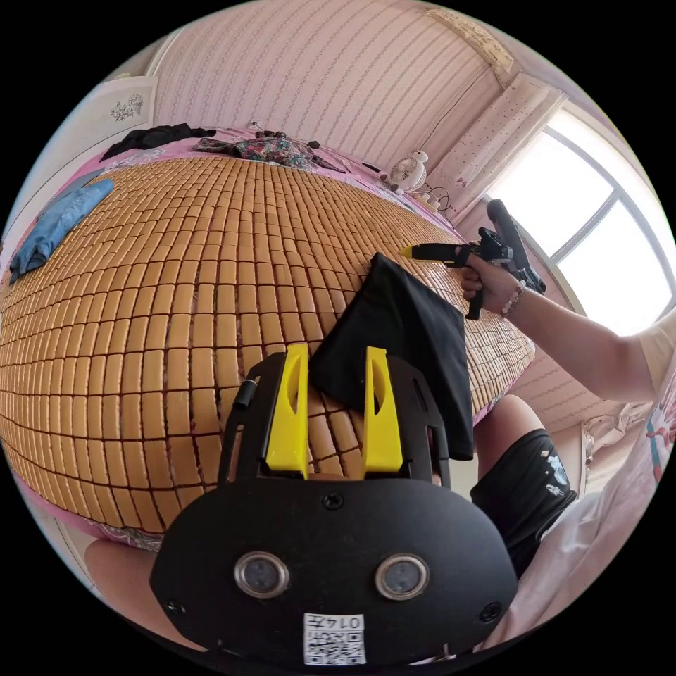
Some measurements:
1. Is the bamboo mat at <176, 281> less than 80 mm out from the lens? Write 1 for yes and 0 for no.
0
2. Can you tell how far the small fan at <409, 170> is from the camera?
861 mm
3. How far does the camera sit from pixel <423, 198>?
1127 mm
4. From where the camera stands, is pixel <200, 456> or pixel <482, 332> closer?
Pixel <200, 456>
5. How far off is pixel <207, 263> from whoever took this picture?
205 mm
6. Determine whether pixel <419, 210> is positioned at a distance of less than 1700 mm from the camera. Write 1 for yes and 0 for no.
1
7. Pixel <313, 416> — depth?
181 mm
8. Could you estimate how far pixel <227, 320> is from the camera?
188 mm
